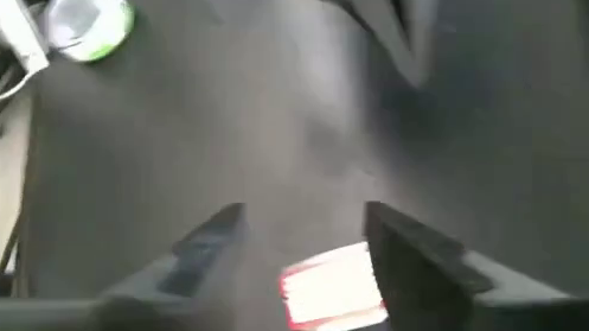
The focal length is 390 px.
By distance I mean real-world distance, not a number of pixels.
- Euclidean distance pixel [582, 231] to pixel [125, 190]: 0.34 metres
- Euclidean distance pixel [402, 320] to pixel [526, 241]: 0.20 metres
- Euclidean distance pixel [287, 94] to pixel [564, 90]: 0.20 metres
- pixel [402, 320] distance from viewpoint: 0.09 metres
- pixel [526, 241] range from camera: 0.24 metres
